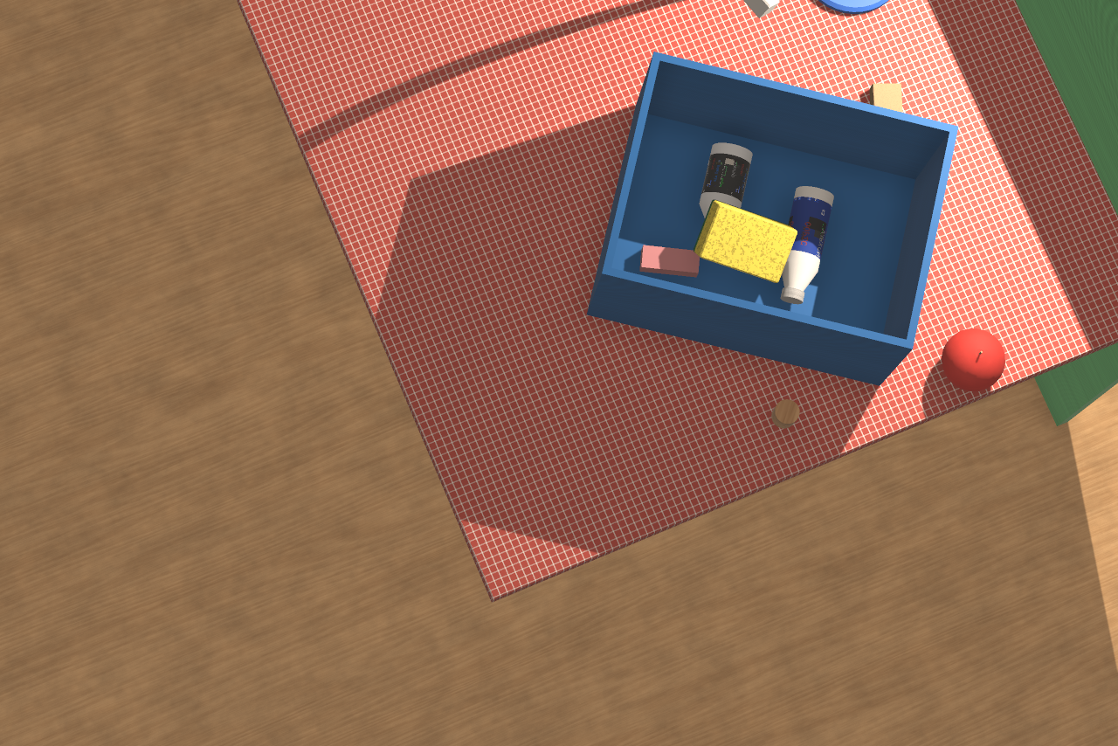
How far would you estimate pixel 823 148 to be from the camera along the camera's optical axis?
3.763 m

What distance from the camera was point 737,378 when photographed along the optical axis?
3726 millimetres

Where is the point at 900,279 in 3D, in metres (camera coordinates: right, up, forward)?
(0.449, 0.122, 3.707)

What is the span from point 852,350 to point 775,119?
332mm

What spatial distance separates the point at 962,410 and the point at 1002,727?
509 millimetres

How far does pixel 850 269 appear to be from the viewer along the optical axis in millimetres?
3767

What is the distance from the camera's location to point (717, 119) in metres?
3.748

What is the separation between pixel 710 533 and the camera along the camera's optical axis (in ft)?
14.652

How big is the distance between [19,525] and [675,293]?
1347mm

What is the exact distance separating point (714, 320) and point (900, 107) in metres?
0.434

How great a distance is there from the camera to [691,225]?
3.763m

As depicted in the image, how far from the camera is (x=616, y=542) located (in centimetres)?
366.6

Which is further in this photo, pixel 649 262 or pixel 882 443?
pixel 882 443

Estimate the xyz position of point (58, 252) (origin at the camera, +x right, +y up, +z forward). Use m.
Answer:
(-0.795, 0.192, 4.482)

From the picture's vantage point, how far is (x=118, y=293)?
14.682ft

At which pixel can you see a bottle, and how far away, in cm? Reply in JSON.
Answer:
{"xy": [806, 240], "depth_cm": 371.7}

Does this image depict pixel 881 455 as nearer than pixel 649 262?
No

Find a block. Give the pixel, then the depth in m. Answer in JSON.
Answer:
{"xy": [669, 261], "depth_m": 3.726}
